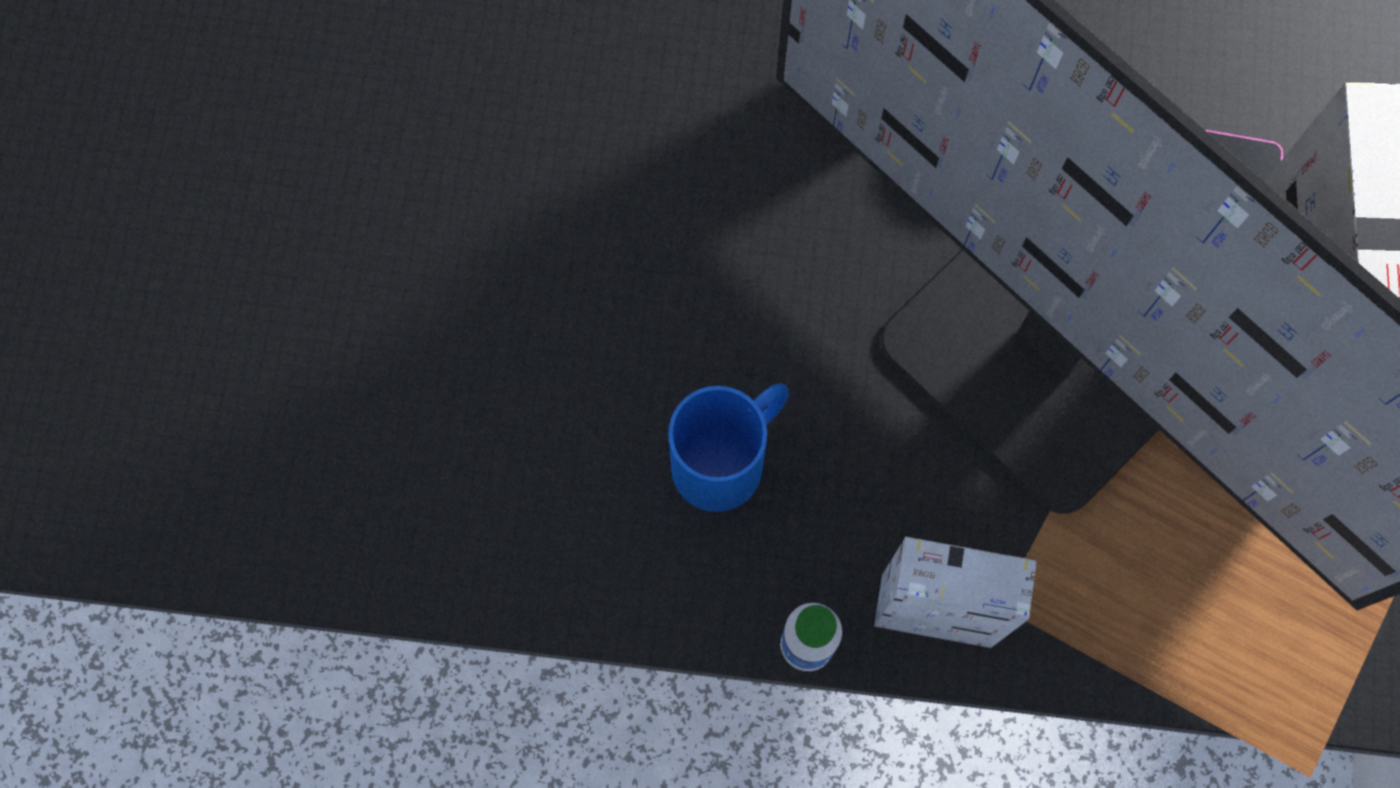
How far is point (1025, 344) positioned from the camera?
139.2 centimetres

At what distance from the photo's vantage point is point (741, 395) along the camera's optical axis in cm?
127.5

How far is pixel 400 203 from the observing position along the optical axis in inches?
56.62

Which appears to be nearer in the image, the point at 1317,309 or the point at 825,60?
the point at 1317,309

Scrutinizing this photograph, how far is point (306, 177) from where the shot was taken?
4.740 ft

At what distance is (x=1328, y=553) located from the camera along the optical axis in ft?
3.977

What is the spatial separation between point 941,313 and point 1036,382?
0.316ft

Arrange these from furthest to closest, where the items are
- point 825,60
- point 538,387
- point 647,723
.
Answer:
point 647,723 → point 538,387 → point 825,60

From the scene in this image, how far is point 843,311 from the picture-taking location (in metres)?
1.411

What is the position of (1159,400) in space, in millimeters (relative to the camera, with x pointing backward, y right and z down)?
(-1245, 339, 5)

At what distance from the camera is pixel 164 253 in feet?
4.680

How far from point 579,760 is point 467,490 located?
85.2 cm

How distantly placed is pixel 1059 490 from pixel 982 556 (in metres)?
0.196

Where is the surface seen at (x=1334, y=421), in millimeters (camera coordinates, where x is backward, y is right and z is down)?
(-1061, 399, 17)

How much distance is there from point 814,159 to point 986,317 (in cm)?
20.2

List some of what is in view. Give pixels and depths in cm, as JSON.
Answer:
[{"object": "monitor", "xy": [1114, 275], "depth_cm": 115.0}, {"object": "bottle", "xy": [810, 636], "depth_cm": 122.9}]

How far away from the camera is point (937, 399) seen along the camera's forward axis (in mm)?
1380

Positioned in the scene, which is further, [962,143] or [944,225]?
[944,225]
